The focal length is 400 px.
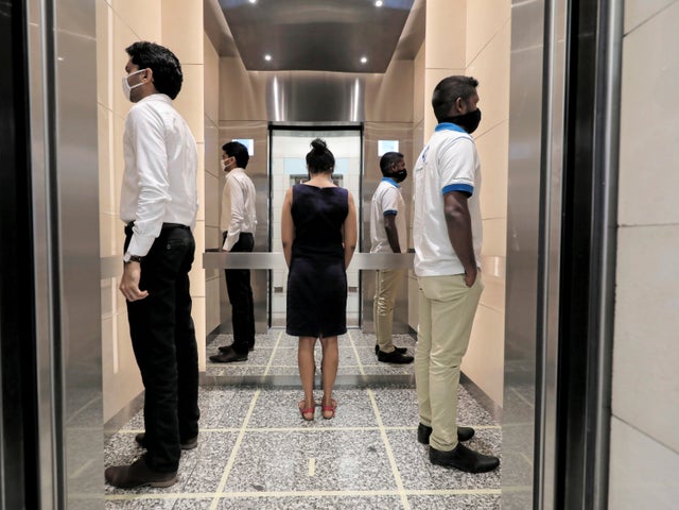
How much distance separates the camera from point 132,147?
5.43 ft

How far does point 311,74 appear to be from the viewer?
3146 mm

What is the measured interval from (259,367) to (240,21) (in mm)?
2483

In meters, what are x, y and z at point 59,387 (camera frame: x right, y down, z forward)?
(-0.70, 0.33, 0.97)

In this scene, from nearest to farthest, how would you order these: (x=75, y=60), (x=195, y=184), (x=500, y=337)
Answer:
(x=75, y=60)
(x=195, y=184)
(x=500, y=337)

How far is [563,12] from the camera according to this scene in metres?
0.92

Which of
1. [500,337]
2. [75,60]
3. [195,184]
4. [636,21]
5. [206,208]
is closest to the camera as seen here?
[636,21]

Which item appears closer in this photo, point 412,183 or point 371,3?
point 371,3

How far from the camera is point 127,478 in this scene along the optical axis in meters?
1.67

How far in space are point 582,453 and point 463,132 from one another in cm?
139

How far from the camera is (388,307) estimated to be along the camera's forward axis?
3.07 m

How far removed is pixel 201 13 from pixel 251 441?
2768mm

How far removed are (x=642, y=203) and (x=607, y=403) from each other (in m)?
0.44

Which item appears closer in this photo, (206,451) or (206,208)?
(206,451)

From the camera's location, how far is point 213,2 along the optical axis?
107 inches

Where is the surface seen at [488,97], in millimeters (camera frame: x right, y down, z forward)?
(944, -1002, 2569)

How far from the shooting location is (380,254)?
2945mm

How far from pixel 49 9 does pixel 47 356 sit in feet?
2.75

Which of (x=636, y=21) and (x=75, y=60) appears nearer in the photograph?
(x=636, y=21)

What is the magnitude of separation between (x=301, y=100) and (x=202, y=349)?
206cm

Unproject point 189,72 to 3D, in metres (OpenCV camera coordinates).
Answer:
(-1.05, -1.28, 2.75)

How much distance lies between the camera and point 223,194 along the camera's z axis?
9.63ft

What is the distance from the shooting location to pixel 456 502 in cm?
163
